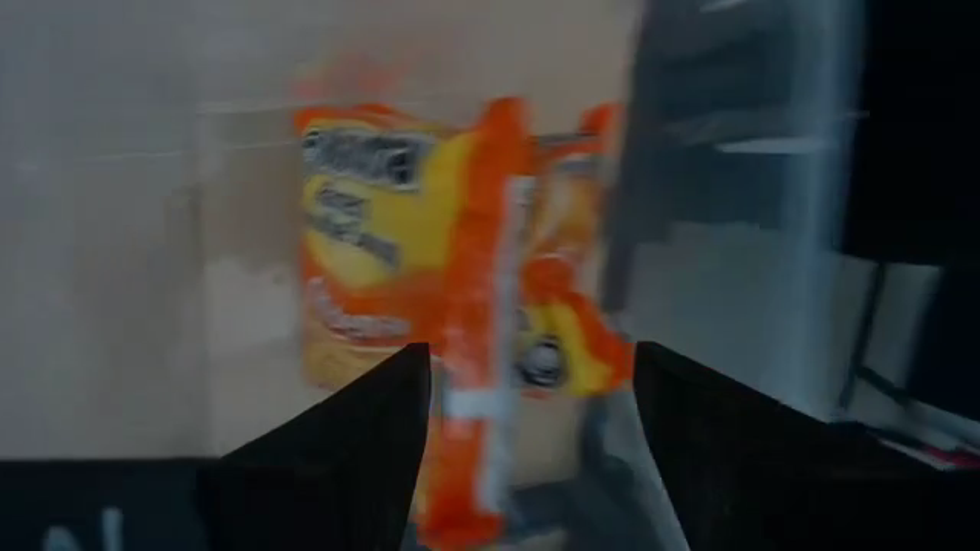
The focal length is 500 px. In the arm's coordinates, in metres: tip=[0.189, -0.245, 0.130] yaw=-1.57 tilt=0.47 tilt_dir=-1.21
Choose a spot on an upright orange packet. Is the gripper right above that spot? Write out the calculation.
Upright orange packet: pixel (478, 331)
Going straight down, the gripper lands at: (498, 340)
Error right in the image ≈ -0.005 m
Error up in the image ≈ 0.003 m
Image right, in the arm's axes = (cos(yaw), sin(yaw)) = (cos(-1.57), sin(-1.57)) = (0.001, -1.000)
Image up, in the arm's axes = (-sin(yaw), cos(yaw)) = (1.000, 0.001)
Move = error right × image right + error up × image up = -0.005 × (0.001, -1.000) + 0.003 × (1.000, 0.001) = (0.003, 0.005) m
Goal = tip + move = (0.189, -0.245) + (0.003, 0.005) = (0.192, -0.240) m
Distance to move = √(0.003² + 0.005²) = 0.006 m
Lined up (within 0.02 m)? 0.006 < 0.02, so yes
